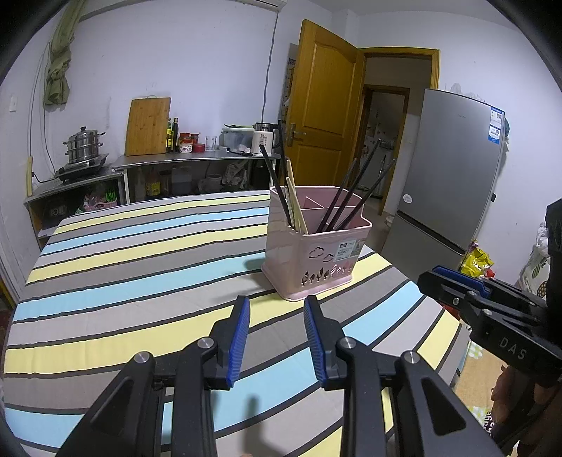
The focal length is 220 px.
(1) Can you tell if the spot at (443, 178) is closer to the camera than the spot at (385, 327)? (Y/N)
Solution: N
(2) Measure the spot at (344, 74) to the spot at (141, 301), straight line. Reply in plain English.
Solution: 212.9cm
(3) From where this photo was taken, how far away is the spot at (400, 82)? Reply in plain English.
Solution: The camera is 200.6cm from the spot at (400, 82).
(4) which one is more distant the spot at (141, 301) or the spot at (344, 74)
Reply in plain English.
Solution: Looks like the spot at (344, 74).
(5) I want to know how far the spot at (400, 82) is from the spot at (289, 233). Reply in plain English.
Solution: Estimated: 333.8cm.
